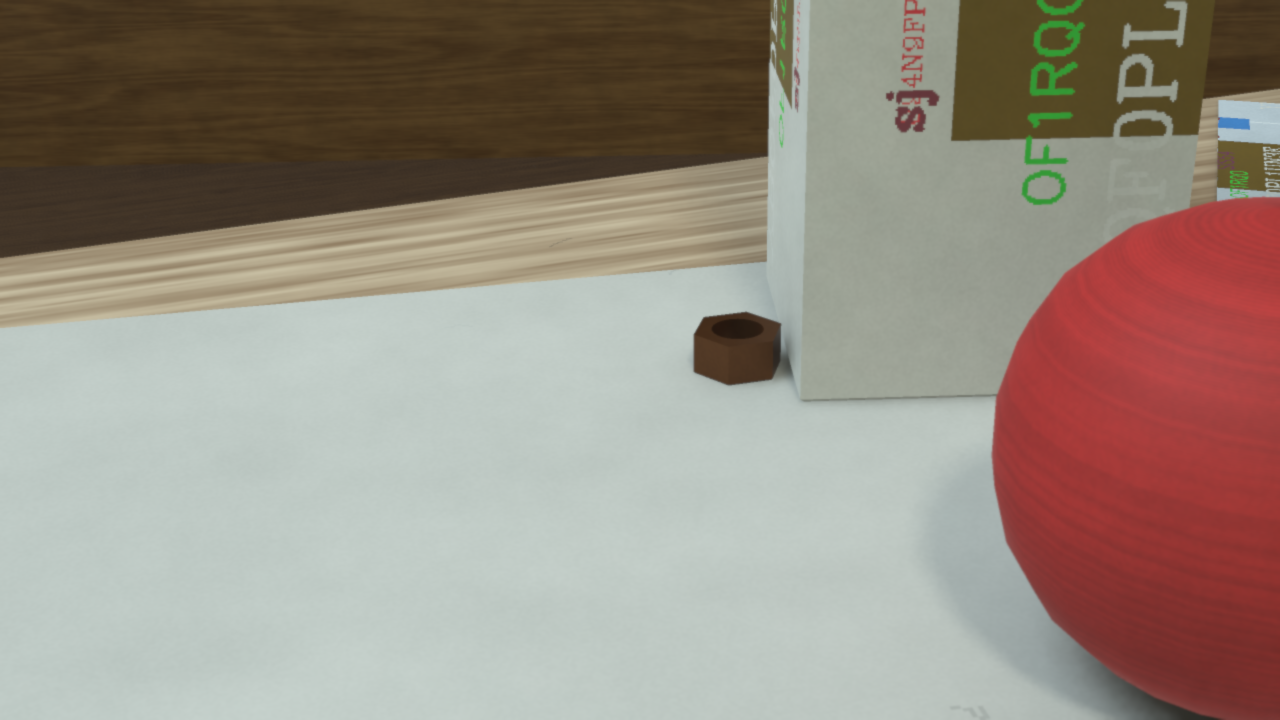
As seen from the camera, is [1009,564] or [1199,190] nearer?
[1009,564]

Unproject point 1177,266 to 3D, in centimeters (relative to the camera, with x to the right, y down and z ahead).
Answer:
(6.7, -1.2, 20.6)

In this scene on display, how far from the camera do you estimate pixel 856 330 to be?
31.3 centimetres

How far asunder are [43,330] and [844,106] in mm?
182

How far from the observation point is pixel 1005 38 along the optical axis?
29.1 cm

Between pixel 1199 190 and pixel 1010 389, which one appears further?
pixel 1199 190

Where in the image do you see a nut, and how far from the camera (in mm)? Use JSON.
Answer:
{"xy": [737, 348], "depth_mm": 324}

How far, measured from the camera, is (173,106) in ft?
9.91

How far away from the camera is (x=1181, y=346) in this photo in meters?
0.20

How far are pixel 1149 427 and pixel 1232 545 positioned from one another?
1.6cm

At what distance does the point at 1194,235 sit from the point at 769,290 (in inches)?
6.60

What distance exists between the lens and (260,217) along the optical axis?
277.9 cm

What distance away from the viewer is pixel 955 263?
0.31 metres

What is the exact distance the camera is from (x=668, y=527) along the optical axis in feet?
0.91

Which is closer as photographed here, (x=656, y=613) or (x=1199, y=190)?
(x=656, y=613)

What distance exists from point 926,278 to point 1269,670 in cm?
12.5

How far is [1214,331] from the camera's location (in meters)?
0.20

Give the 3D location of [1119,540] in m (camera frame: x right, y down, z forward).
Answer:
(0.058, 0.022, 0.201)
